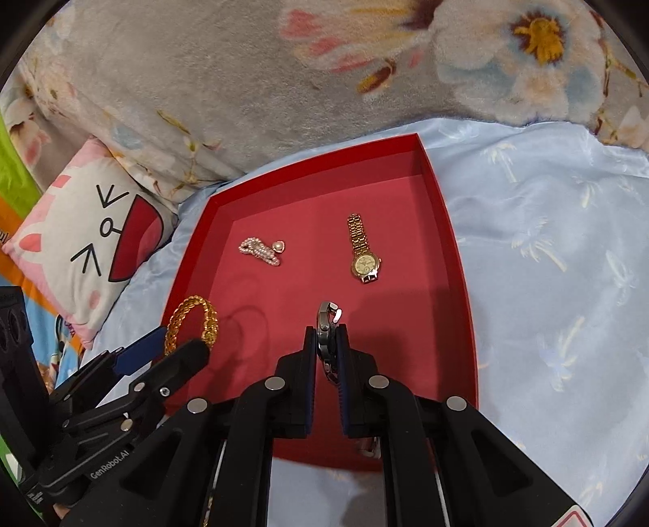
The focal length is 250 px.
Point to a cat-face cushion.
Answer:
(84, 239)

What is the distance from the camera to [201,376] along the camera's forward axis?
0.205 meters

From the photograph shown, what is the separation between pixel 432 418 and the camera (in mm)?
67

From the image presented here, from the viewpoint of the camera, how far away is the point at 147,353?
14.4 cm

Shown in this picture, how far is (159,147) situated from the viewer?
12.95 inches

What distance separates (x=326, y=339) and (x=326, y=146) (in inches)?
11.05

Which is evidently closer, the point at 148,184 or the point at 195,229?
the point at 195,229

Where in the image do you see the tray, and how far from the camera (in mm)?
(438, 195), 159 mm

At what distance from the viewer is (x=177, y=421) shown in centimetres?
5.7

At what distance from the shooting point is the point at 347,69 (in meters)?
0.203

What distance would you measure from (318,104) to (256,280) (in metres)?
0.219

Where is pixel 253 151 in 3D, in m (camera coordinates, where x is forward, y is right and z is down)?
(0.337, -0.110, -0.182)

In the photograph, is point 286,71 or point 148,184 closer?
point 286,71

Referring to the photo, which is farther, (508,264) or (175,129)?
(175,129)

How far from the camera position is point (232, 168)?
1.214ft

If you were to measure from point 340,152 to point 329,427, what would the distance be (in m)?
0.227

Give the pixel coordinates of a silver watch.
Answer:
(326, 324)

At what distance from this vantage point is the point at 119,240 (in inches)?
14.67

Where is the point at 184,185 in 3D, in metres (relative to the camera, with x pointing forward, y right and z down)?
(0.422, -0.283, -0.172)

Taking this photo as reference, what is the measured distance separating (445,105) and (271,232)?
9.80 inches
